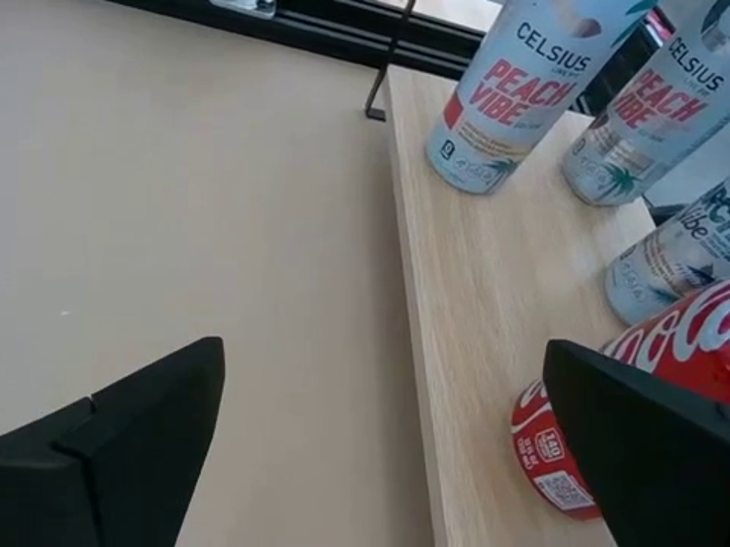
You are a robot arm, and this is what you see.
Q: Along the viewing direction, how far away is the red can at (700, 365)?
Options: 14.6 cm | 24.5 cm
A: 14.6 cm
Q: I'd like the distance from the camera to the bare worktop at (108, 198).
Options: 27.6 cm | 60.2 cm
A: 27.6 cm
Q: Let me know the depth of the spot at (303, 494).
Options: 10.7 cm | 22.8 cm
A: 22.8 cm
